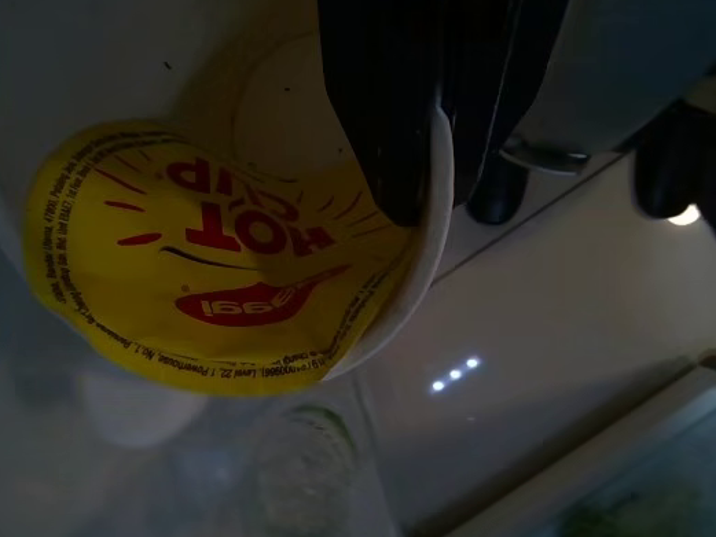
Input: Tell me: pixel (584, 521) or pixel (179, 191), which is nearer the camera? Return JSON.
Output: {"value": "pixel (179, 191)"}
Input: Looking from the camera, how much further away is pixel (454, 526) than pixel (113, 256)? (Unit: centimeters) Return JSON.
Output: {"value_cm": 54.7}
Input: As seen in the photo, which lies farther from the camera: pixel (660, 17) or pixel (480, 131)? Return JSON.
Output: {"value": "pixel (660, 17)"}
